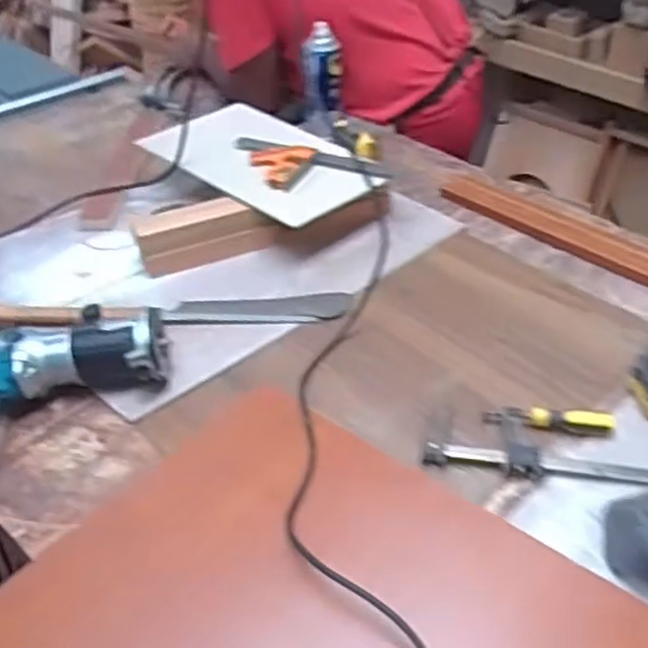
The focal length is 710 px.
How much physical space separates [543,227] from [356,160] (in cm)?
32.0

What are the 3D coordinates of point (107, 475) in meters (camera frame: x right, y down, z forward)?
(-0.235, 0.168, 0.787)

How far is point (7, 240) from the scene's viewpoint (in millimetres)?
1133

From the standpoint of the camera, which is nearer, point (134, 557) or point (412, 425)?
point (134, 557)

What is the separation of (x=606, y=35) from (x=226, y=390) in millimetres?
1710

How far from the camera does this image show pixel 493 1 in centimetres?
225.8

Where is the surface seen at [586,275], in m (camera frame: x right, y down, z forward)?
(0.401, -0.072, 1.076)

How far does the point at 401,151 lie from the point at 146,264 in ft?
1.793

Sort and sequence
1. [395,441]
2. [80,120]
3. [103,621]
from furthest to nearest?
[80,120] > [395,441] > [103,621]

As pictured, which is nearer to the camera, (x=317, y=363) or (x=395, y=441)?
(x=395, y=441)

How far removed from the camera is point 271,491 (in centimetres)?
72.0

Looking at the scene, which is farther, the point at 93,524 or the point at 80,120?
the point at 80,120

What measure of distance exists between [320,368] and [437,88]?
0.800 m

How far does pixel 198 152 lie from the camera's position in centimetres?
117.5

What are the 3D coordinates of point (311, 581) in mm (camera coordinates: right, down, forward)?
(-12, 240, 637)

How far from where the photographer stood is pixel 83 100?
167.0 centimetres

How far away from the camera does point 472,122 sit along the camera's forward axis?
1516mm

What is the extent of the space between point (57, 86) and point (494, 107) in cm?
132.4

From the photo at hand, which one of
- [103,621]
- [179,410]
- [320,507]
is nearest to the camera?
[103,621]

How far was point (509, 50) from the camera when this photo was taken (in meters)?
2.230

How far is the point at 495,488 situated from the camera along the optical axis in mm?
740

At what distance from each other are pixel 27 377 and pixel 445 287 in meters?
0.559

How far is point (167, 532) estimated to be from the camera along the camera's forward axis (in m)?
0.699
